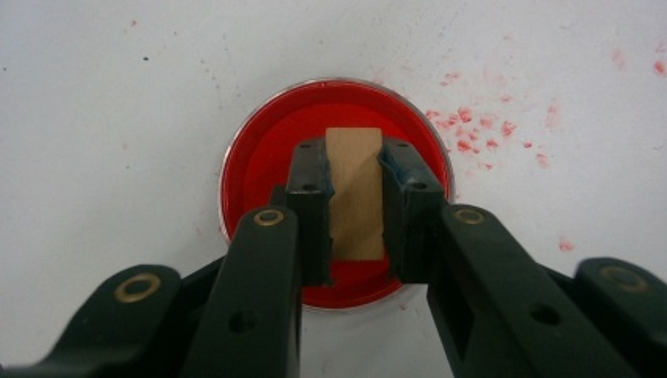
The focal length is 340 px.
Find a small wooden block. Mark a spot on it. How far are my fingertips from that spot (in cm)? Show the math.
Where the fingertips would meet: at (348, 174), depth ≈ 10.8 cm
Small wooden block: at (353, 144), depth ≈ 10.1 cm
Ahead = object depth - fingertip depth = 10.1 - 10.8 = -0.7 cm
Right of the fingertips ≈ 0.1 cm
Down from the fingertips ≈ -0.9 cm
Straight-line distance = √(ahead² + right² + down²) = √((-0.7)² + 0.1² + (-0.9)²) = 1.1 cm
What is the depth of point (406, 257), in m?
0.085
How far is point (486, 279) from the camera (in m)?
0.059
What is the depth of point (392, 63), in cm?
13.2
